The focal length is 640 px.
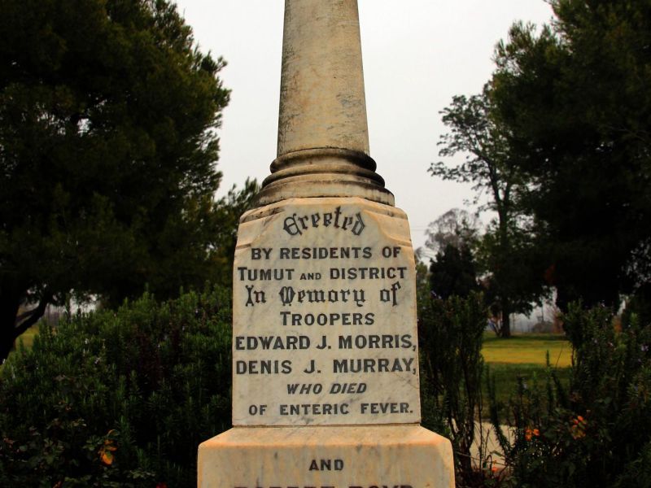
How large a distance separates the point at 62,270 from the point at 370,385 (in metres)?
9.74

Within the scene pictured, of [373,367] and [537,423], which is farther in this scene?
[537,423]

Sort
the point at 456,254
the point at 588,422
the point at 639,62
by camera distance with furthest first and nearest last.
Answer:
the point at 456,254, the point at 639,62, the point at 588,422

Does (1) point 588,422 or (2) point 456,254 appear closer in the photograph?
(1) point 588,422

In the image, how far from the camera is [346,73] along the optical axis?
3.79 metres

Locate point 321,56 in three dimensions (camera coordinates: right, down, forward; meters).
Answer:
(-0.03, -1.12, 3.79)

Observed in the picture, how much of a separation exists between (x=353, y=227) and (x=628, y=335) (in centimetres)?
295

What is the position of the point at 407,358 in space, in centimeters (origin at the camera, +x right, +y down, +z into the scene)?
(42, 59, 328)

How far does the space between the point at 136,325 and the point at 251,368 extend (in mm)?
2512

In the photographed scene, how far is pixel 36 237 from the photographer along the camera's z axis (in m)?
11.9

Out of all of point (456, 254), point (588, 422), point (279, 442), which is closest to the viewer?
point (279, 442)

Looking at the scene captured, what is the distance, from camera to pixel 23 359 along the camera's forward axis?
16.6ft

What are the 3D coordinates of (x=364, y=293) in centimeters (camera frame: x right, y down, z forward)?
(20, 26, 332)

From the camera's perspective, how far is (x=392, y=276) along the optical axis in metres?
3.34

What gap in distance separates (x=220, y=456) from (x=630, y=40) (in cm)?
1219

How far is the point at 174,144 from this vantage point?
14.4m

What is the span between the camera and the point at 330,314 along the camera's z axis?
3.30 metres

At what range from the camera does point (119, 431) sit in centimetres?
443

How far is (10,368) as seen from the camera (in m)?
4.94

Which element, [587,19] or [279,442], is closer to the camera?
[279,442]

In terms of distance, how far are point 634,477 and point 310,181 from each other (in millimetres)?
2797

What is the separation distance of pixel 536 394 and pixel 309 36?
305 centimetres

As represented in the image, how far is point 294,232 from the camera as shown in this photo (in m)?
3.37
